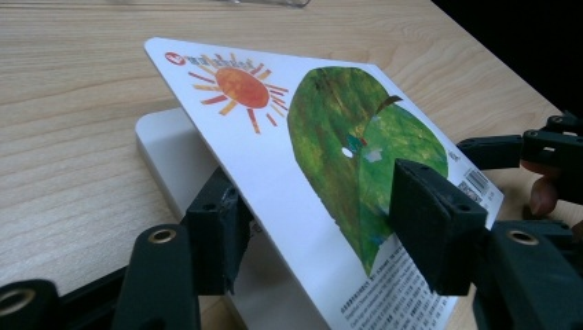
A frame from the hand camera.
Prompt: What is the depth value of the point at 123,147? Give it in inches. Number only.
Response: 5.1

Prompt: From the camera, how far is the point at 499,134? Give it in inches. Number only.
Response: 11.2

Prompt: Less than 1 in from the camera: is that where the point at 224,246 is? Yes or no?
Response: No.

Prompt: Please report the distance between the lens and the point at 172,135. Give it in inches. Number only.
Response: 5.0

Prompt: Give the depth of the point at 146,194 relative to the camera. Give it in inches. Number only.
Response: 4.8

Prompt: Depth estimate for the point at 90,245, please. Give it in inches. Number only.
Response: 4.1

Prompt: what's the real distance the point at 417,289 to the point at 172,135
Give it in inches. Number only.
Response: 4.3

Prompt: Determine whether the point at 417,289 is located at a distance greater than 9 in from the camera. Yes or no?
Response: No.

